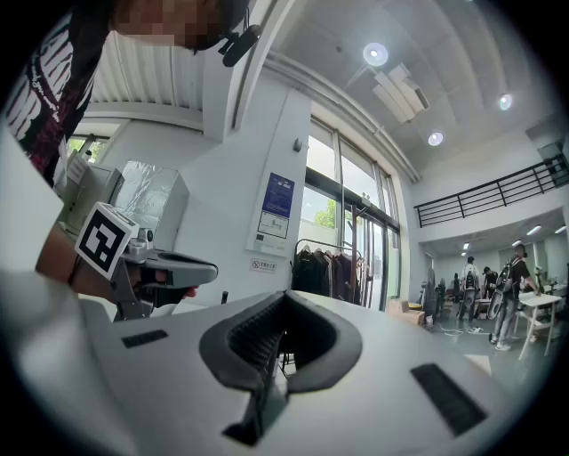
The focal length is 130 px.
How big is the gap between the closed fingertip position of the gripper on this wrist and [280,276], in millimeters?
1199

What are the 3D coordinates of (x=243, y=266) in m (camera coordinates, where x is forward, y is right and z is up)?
(1.121, -0.362, -0.349)

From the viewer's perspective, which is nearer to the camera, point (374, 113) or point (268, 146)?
point (268, 146)

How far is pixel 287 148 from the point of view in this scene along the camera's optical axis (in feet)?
5.109

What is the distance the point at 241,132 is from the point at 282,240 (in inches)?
52.66

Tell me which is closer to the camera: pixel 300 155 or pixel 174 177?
pixel 174 177

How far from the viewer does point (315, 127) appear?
263.3cm

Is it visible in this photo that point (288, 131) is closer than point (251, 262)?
No

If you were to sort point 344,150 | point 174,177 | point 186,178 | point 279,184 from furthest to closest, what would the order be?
point 344,150 → point 279,184 → point 186,178 → point 174,177

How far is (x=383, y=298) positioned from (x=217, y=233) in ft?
11.153

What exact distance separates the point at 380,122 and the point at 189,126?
4470 mm

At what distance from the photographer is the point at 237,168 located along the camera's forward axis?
1252 millimetres

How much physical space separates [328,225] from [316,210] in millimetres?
311

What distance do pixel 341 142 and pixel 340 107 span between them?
2.881 feet

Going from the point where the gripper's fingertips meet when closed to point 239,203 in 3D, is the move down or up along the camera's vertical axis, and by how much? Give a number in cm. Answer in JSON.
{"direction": "up", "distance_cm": 26.9}

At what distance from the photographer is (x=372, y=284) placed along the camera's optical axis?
219.4 centimetres

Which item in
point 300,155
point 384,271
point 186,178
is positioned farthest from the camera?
point 384,271

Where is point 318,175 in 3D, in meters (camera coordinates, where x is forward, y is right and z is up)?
(2.037, 0.548, 0.829)

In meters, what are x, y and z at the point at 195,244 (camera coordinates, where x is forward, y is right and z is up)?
(0.989, -0.740, -0.146)

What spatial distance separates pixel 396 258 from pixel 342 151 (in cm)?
310.1

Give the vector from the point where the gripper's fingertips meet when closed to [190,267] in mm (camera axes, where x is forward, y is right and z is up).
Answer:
(48, -119, -2)

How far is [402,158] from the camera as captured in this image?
3250mm

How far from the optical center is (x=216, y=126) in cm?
102.3

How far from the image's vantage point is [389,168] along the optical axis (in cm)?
351.2

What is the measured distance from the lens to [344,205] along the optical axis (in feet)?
7.479

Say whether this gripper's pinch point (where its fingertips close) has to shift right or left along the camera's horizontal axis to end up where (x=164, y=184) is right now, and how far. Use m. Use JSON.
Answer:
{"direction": "left", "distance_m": 0.723}

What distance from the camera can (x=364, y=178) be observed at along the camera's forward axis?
3072 mm
